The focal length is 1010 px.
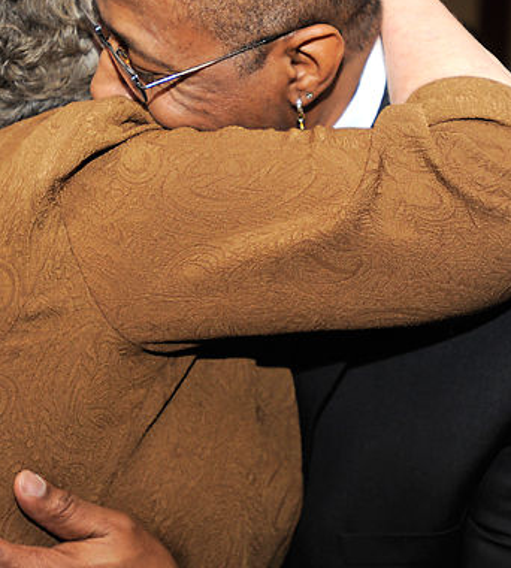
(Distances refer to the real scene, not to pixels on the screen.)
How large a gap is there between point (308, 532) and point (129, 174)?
53cm

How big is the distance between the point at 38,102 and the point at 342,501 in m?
0.61

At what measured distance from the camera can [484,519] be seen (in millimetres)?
1195

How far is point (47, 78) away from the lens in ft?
4.00

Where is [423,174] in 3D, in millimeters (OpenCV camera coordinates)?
(165, -108, 996)

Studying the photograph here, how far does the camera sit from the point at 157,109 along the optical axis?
46.7 inches

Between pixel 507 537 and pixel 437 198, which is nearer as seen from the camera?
pixel 437 198

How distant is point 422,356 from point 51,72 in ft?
1.86

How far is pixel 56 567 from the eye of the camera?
3.64 feet

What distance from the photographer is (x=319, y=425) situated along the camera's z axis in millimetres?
1262

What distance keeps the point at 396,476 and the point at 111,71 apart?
58 cm

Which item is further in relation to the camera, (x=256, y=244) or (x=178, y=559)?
(x=178, y=559)

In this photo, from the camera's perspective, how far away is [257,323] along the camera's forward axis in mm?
1014

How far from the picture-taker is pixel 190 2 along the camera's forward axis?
3.50 ft

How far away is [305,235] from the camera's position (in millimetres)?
963

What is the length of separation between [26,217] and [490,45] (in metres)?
8.16

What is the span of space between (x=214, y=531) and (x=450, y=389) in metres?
0.32

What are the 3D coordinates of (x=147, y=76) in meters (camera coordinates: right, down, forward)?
(-0.13, -0.24, 1.15)

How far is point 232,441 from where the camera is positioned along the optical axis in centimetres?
117

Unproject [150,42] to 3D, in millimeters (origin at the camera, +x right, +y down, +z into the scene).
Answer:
(-117, -269, 1106)

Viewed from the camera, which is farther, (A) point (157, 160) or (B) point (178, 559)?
(B) point (178, 559)
